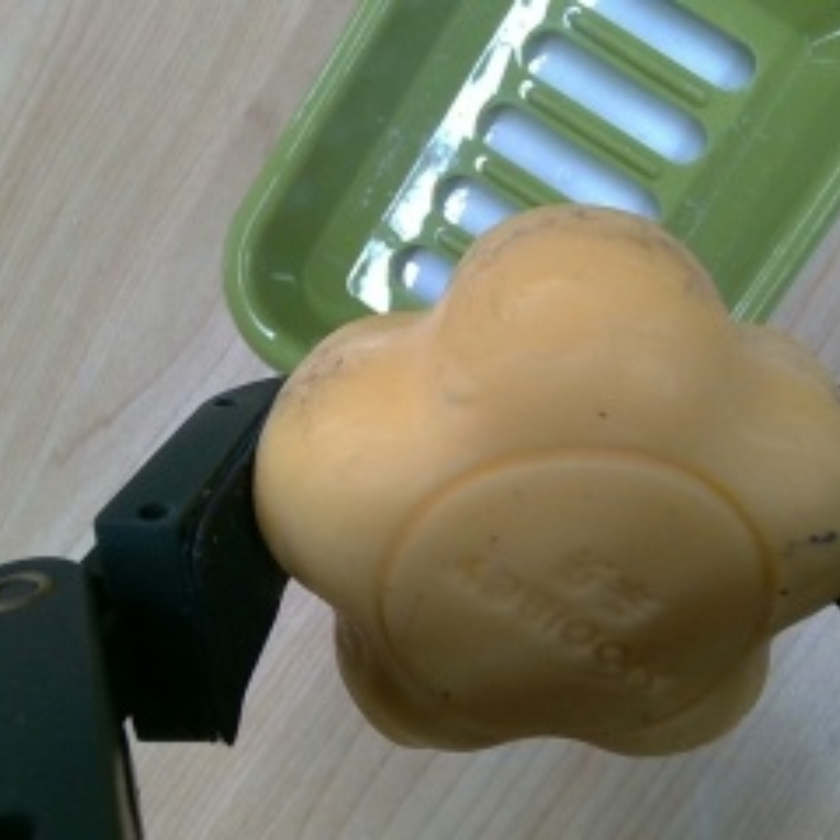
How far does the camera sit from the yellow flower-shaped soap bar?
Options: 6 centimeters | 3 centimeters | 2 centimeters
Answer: 6 centimeters
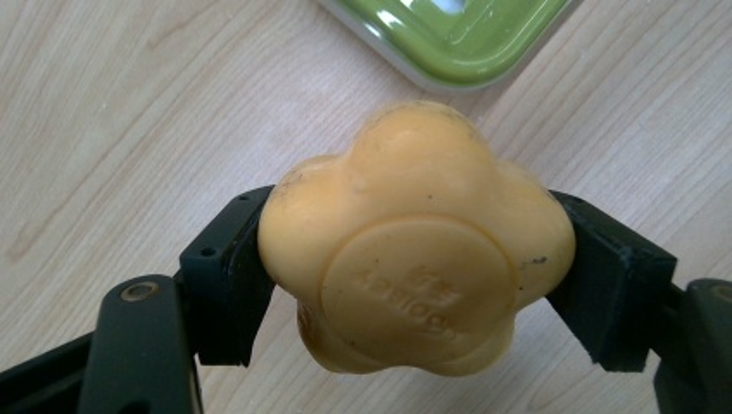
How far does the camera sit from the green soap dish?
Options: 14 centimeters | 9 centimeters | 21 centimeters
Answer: 14 centimeters
